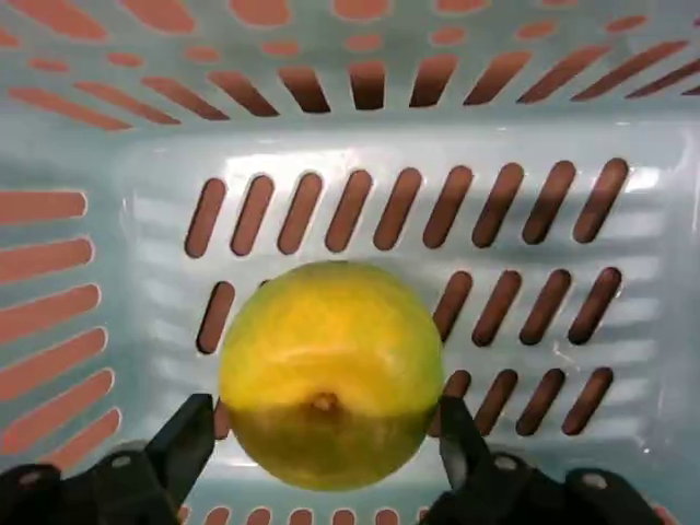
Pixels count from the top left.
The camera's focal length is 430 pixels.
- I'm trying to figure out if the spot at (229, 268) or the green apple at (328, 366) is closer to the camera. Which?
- The green apple at (328, 366) is closer to the camera.
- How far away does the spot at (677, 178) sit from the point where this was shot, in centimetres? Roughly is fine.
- Depth: 18 cm.
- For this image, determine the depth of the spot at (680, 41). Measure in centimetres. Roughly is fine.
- 11 cm or so.
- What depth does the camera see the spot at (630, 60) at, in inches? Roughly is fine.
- It's 5 in away.
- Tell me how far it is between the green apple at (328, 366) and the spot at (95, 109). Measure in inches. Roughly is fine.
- Straight line: 4 in.
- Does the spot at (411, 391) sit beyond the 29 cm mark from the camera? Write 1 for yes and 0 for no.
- 0
